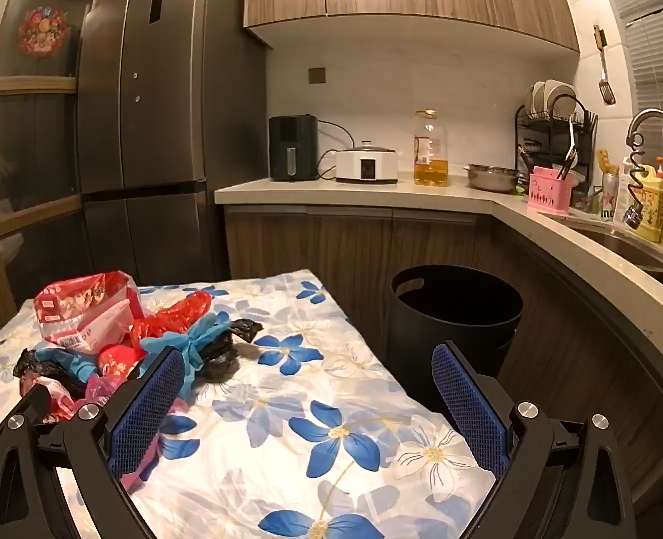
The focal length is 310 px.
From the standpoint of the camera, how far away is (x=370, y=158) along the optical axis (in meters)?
1.149

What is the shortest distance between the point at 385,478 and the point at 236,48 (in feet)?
4.722

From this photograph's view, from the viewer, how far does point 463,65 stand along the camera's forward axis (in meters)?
1.181

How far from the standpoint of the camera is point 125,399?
6.9cm

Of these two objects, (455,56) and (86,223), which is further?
(455,56)

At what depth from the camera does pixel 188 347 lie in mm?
320

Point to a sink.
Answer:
[626, 245]

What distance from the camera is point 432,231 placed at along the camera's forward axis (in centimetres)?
98.1

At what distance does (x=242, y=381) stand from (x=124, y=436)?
0.312 metres

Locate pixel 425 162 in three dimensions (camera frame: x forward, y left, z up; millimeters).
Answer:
(1202, -408, 454)

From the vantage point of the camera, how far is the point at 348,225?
40.22 inches

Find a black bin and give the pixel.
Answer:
[455,319]

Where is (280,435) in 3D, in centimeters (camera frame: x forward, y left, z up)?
(28.4, 5.1, -17.6)

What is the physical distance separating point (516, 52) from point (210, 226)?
1668 mm

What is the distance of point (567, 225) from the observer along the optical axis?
730mm

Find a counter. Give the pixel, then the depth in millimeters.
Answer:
(363, 189), 1009 millimeters

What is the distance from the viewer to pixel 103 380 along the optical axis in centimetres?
23.4

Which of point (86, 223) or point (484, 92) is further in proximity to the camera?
point (484, 92)

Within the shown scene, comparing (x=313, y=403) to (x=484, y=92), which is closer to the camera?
(x=313, y=403)

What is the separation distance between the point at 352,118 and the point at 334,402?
54.77 inches
